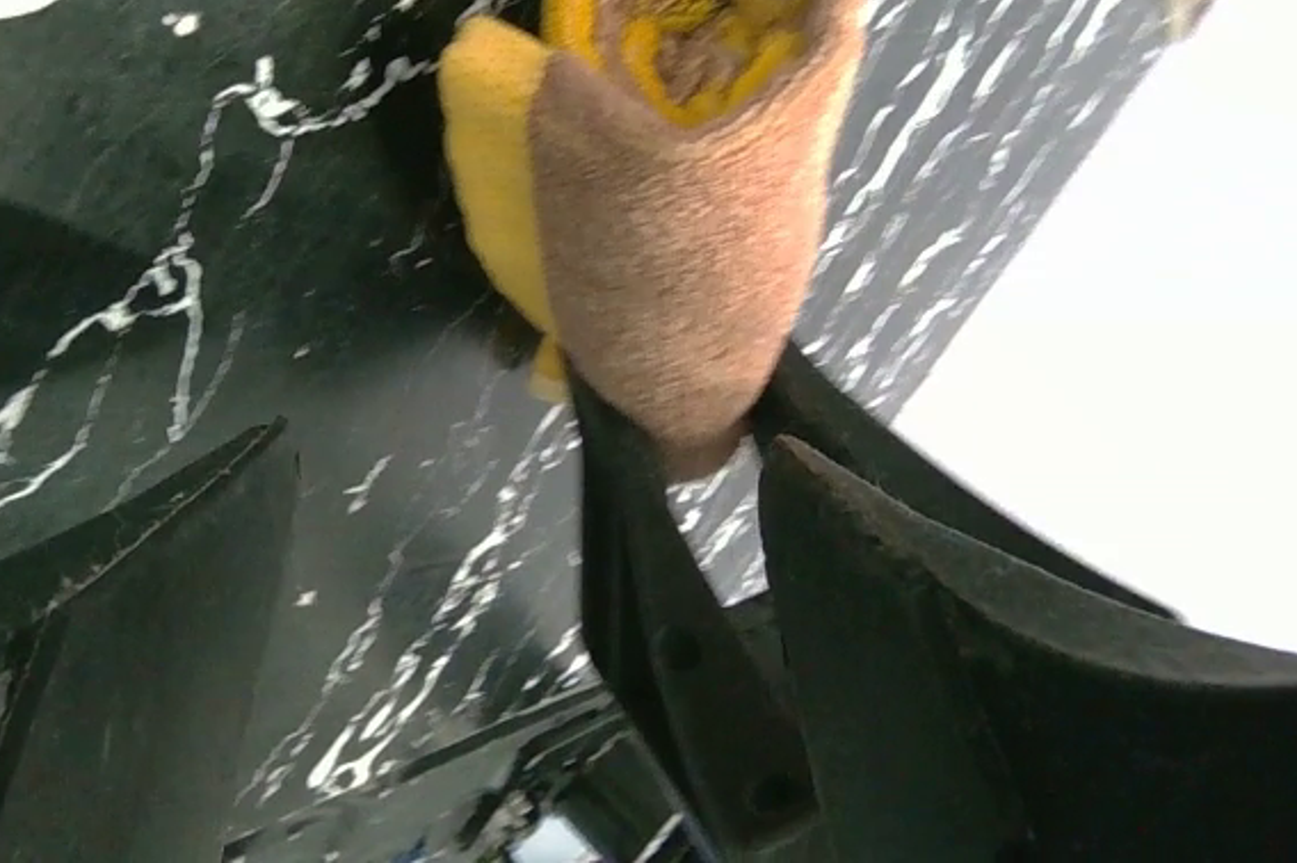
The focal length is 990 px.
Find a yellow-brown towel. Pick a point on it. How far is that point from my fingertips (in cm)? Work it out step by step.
Where the fingertips would meet: at (521, 449), depth ≈ 14.9 cm
Yellow-brown towel: at (642, 131), depth ≈ 13.6 cm
Ahead = object depth − fingertip depth = 13.6 − 14.9 = -1.3 cm
Right of the fingertips ≈ 1.7 cm
Down from the fingertips ≈ -4.5 cm
Total distance = √(ahead² + right² + down²) = √((-1.3)² + 1.7² + (-4.5)²) = 5.0 cm
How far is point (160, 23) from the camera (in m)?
0.123
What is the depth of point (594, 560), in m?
0.238
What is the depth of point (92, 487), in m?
0.161
